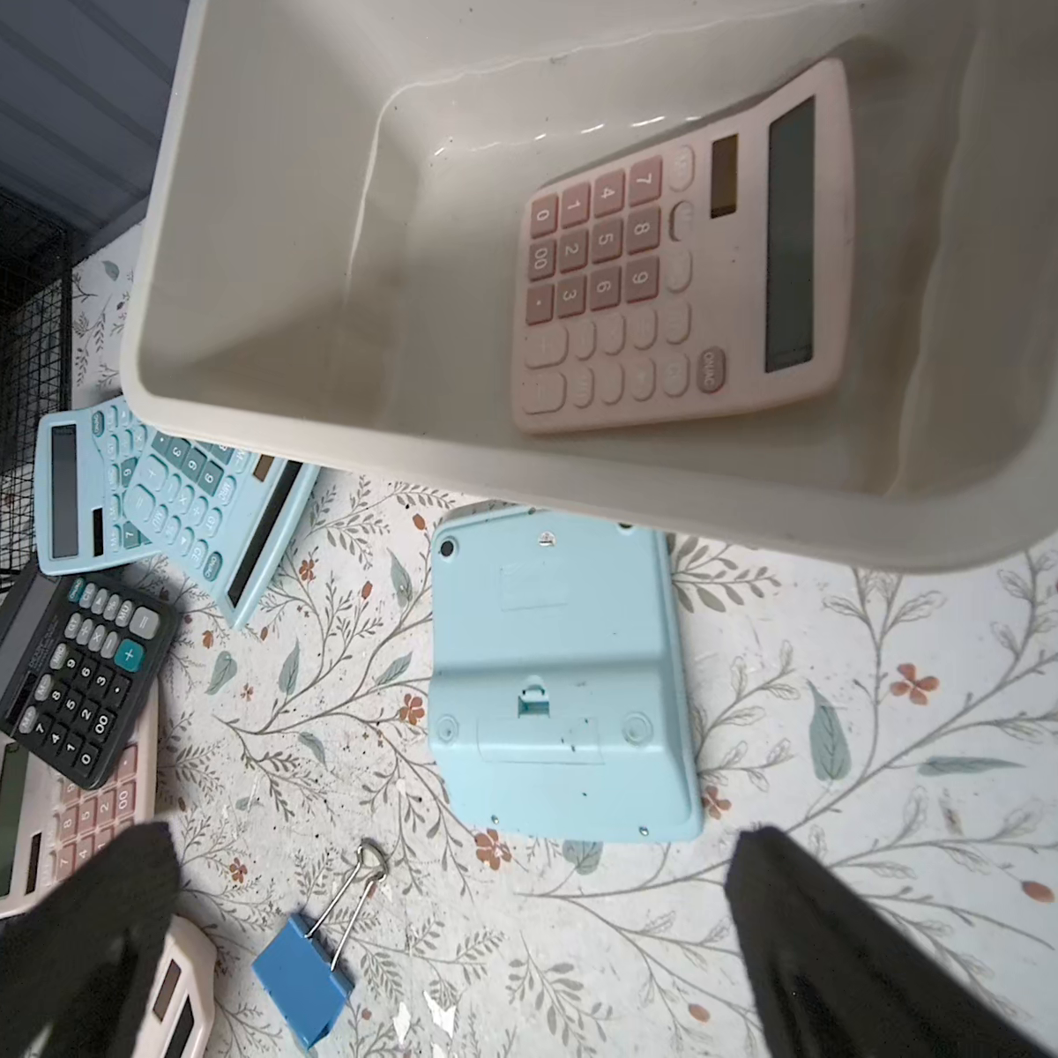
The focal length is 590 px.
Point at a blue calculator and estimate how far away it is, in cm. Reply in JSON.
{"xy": [562, 678], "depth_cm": 26.3}
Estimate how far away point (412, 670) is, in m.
0.34
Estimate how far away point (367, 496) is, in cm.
36.2
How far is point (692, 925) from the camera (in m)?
0.26
